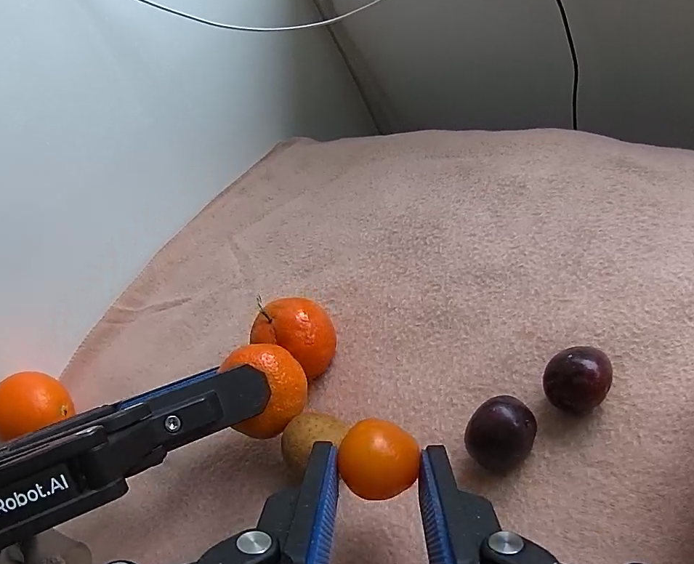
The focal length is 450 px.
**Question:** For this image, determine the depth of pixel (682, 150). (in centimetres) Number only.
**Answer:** 20.7

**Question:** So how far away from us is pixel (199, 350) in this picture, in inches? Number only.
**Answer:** 10.2

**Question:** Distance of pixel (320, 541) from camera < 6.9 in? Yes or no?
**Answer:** yes

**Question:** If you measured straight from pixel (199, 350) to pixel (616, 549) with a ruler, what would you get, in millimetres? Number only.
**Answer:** 237

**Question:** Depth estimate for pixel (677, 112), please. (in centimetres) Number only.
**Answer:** 29.0

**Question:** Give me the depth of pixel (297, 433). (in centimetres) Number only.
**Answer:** 15.4

